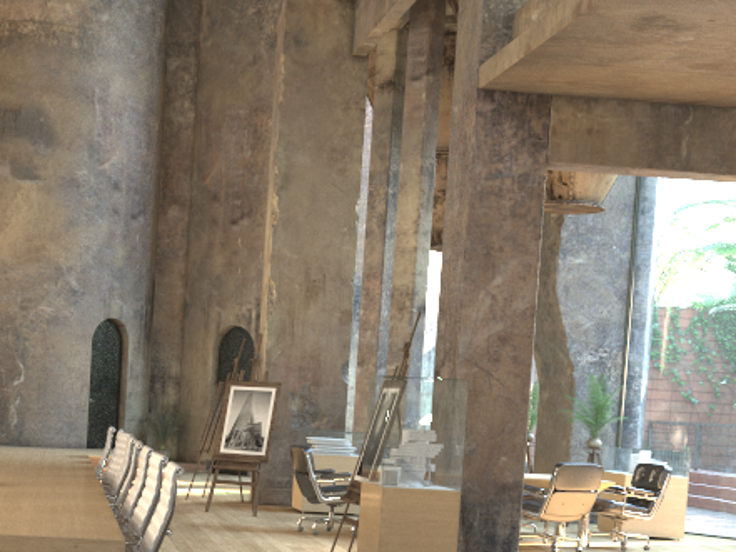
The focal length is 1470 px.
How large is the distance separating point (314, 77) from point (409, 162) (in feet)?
5.69

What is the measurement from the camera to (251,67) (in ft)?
85.6

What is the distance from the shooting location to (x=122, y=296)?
25.5m

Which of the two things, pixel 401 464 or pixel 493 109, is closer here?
pixel 493 109

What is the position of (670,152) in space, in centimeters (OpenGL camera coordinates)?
(237, 94, -1240)

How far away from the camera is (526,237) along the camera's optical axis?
12.1m

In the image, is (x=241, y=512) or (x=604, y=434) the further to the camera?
(x=604, y=434)

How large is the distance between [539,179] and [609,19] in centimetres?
236

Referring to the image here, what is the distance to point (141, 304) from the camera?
26032 millimetres

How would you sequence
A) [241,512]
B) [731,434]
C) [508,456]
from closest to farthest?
[508,456] < [241,512] < [731,434]

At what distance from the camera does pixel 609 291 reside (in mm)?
19062

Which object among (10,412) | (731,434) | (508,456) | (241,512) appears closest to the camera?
(508,456)

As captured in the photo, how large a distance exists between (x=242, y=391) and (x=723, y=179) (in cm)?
647

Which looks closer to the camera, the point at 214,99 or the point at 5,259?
the point at 5,259

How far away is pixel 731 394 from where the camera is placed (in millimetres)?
36987

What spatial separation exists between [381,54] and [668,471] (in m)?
7.61

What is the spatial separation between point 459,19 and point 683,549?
634cm

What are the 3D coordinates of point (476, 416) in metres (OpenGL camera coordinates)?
(0.87, -1.13, -11.93)

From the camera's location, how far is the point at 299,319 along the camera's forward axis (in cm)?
1874

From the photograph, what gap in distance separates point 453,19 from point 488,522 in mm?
9742

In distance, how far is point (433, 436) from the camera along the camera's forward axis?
92.3ft

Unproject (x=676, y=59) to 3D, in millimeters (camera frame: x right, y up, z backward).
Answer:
(2121, 1470, -10982)

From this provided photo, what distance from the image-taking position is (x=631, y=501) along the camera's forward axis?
15647 mm
